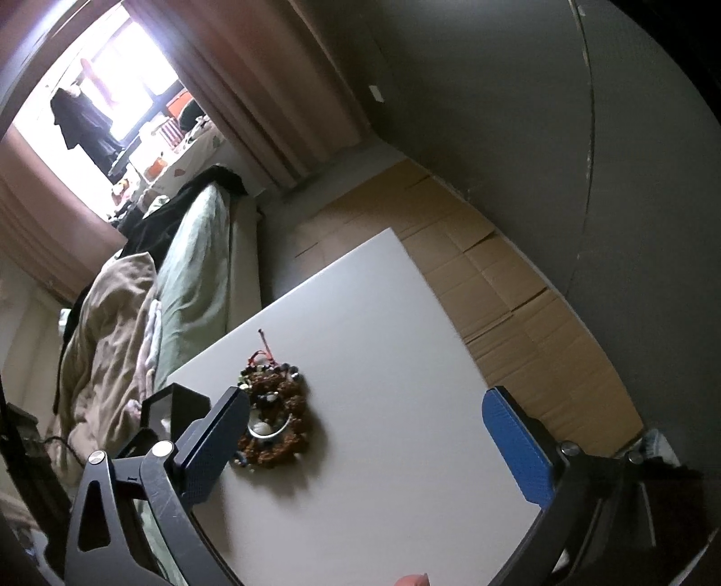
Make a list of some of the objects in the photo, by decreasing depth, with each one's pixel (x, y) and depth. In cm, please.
1. green bed sheet: [193, 276], 62.3 cm
2. brown cardboard sheet: [522, 337], 59.1 cm
3. brown beaded bracelet: [278, 429], 23.4 cm

